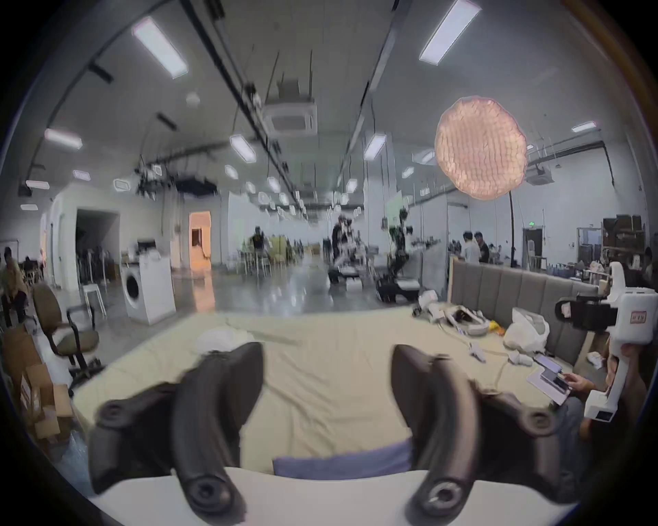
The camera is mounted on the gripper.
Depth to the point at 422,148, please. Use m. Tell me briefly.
I'd say 6.54 m.
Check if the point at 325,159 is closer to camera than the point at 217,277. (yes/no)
no
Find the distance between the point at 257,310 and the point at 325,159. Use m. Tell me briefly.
I get 7.20 m.
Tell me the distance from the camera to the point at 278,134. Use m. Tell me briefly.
That's 3.25 m.
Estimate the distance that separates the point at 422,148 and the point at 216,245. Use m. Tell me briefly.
Best guess: 9.06 m.
